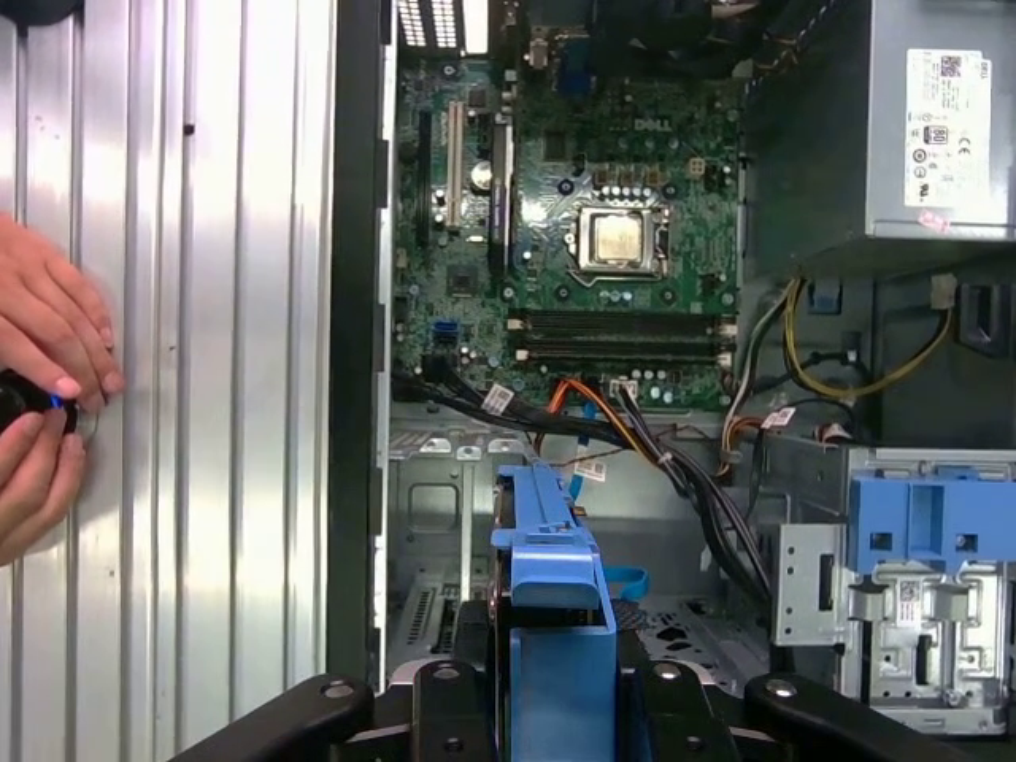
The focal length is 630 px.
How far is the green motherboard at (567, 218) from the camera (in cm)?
45.3
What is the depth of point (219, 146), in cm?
46.0
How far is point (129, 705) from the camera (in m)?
0.461
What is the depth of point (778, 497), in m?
0.376
